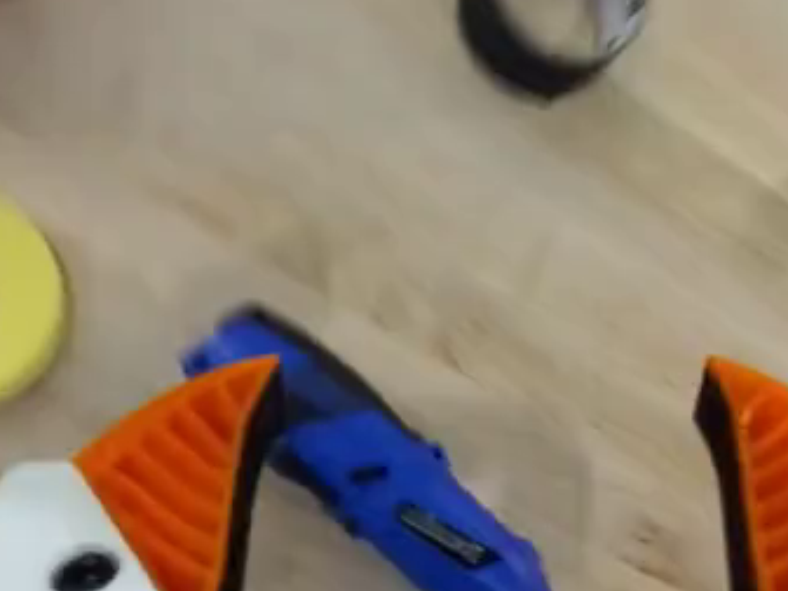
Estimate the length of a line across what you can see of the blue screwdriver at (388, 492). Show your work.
True size ~ 5.2 cm
Endpoints: (353, 533), (433, 444)
Size in pixels = sqrt((433 - 353)**2 + (533 - 444)**2) = 120 px
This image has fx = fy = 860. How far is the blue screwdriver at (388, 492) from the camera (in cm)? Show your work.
Distance = focal length * true size / size in pixels = 860 * 5.2 / 120 = 37.3 cm
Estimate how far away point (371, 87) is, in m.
0.426
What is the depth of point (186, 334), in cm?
38.9
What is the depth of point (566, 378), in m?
0.450
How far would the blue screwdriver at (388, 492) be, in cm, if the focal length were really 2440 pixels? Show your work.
Distance = focal length * true size / size in pixels = 2440 * 5.2 / 120 = 105.7 cm
